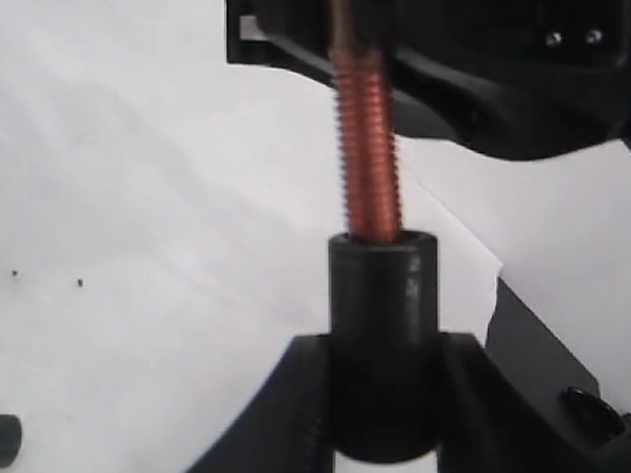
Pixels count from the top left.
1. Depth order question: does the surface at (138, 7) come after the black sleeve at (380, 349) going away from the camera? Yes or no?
Yes
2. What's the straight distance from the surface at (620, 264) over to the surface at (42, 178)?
21.9 inches
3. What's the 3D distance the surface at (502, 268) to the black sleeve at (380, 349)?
26.3 inches
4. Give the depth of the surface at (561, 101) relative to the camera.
5.0 inches
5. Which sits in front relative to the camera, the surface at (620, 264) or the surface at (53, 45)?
The surface at (53, 45)
